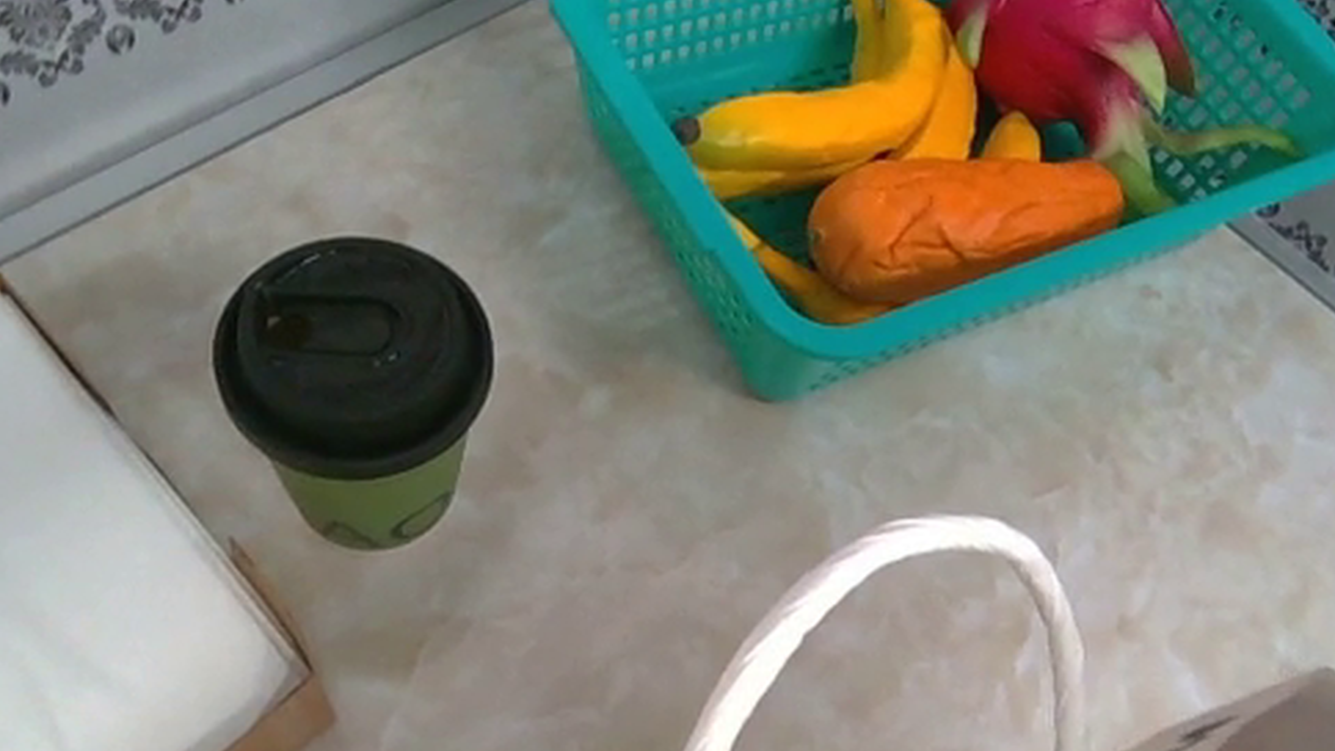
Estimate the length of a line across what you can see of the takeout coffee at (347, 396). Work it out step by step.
True span ≈ 8.5 cm
Edges: (265, 457), (476, 302)
Apparent span = √((476 - 265)² + (457 - 302)²) = 262 px
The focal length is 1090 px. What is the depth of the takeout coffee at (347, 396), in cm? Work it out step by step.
Distance from the camera = focal length × true span / apparent span = 1090 × 8.5 / 262 = 35.4 cm
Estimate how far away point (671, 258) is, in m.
0.532
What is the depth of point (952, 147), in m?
0.553
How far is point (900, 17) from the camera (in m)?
0.548
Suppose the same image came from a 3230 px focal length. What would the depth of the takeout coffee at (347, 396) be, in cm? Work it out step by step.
Distance from the camera = focal length × true span / apparent span = 3230 × 8.5 / 262 = 104.8 cm
